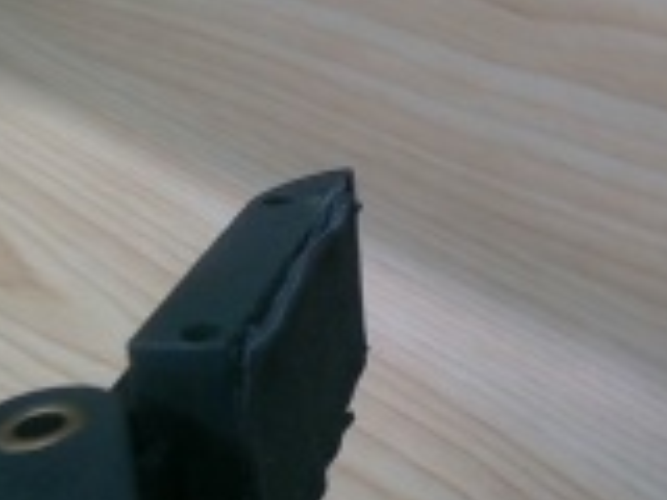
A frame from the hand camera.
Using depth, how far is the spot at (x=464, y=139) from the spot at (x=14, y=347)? approx 10.1 cm
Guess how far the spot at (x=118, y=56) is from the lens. Approximately 24.0 cm.
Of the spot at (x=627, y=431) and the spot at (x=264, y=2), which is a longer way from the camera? the spot at (x=264, y=2)
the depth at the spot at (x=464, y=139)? 19.9 cm or so.
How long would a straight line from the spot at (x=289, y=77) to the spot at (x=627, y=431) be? approx 11.5 cm
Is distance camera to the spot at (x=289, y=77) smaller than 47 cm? yes
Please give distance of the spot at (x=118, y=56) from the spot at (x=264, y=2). Just about 3.8 cm.
